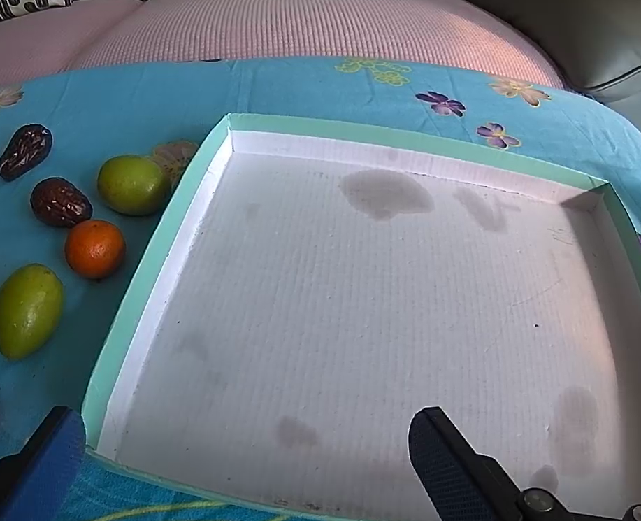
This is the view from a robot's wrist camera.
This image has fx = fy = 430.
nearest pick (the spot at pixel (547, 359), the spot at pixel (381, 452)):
spot at pixel (381, 452)
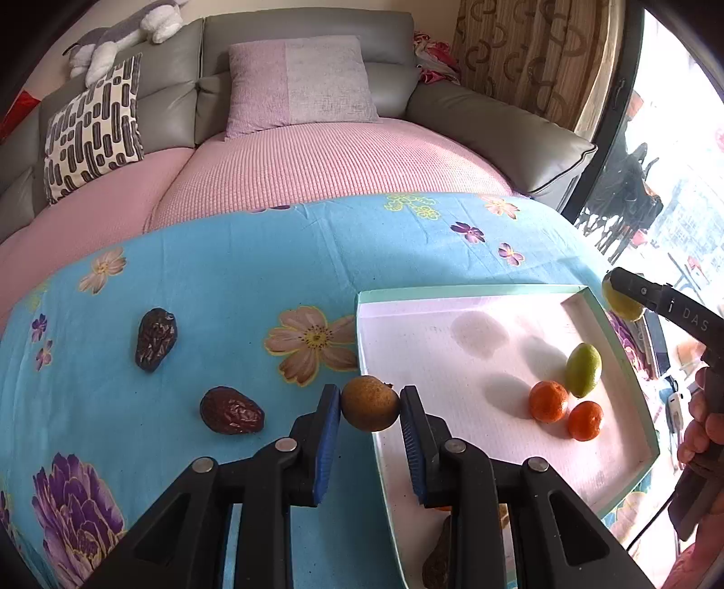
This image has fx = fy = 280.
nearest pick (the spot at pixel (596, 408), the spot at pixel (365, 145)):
spot at pixel (596, 408)
